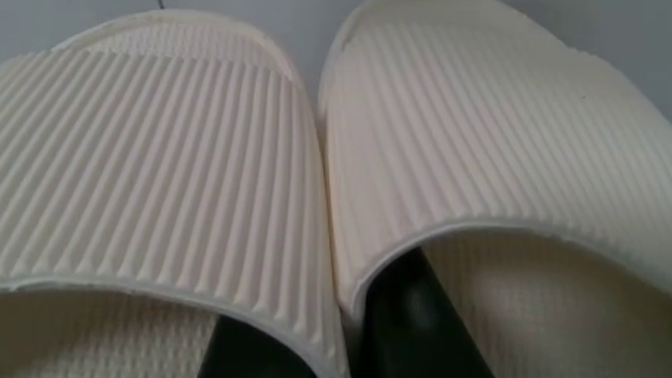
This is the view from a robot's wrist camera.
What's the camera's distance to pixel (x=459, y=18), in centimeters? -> roughly 16.8 cm
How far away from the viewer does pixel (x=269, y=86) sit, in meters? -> roughly 0.123 m
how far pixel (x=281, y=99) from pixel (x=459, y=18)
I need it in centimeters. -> roughly 8.1 cm
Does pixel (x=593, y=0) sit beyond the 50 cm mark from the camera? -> nope
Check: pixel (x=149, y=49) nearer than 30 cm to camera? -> yep
